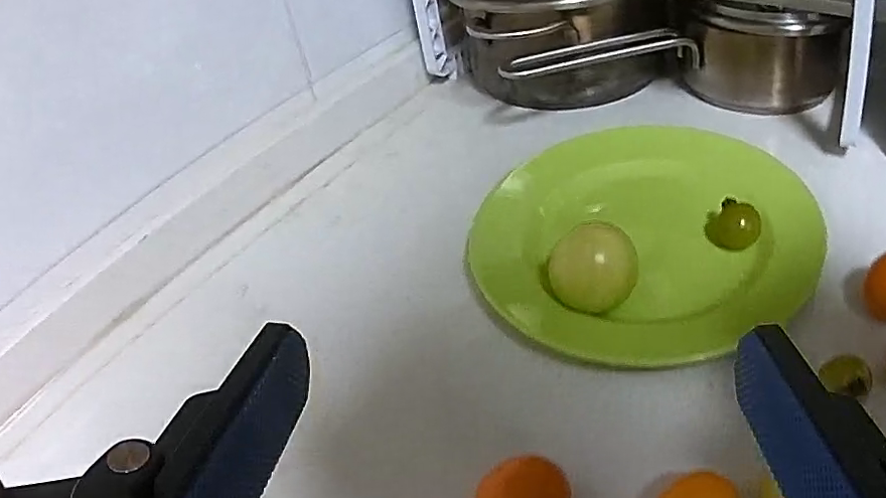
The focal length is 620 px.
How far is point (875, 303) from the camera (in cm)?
29.5
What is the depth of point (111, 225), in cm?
37.6
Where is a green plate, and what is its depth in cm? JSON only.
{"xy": [654, 183], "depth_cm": 43.1}
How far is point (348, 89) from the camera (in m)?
0.54
